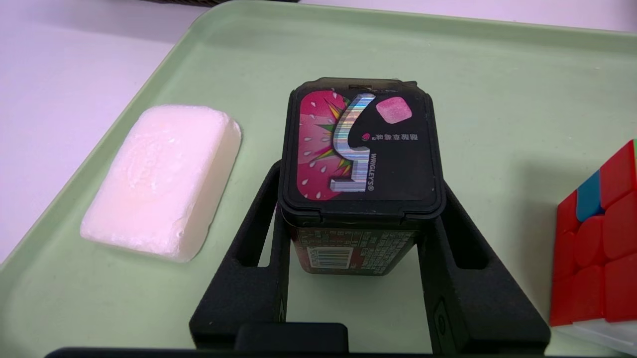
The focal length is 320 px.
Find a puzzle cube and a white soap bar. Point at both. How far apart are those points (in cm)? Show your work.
Puzzle cube: at (597, 238), depth ≈ 10.8 cm
White soap bar: at (164, 179), depth ≈ 16.4 cm
Difference in the image plane ≈ 17.5 cm
Depth difference = 16.4 - 10.8 = 5.6 cm
Total distance = √(difference in the image plane² + depth difference²) = √(17.5² + 5.6²) = 18.4 cm
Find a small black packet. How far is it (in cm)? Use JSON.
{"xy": [361, 149], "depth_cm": 9.6}
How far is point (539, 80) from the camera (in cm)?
18.3
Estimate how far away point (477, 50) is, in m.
0.202
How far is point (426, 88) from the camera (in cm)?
19.5
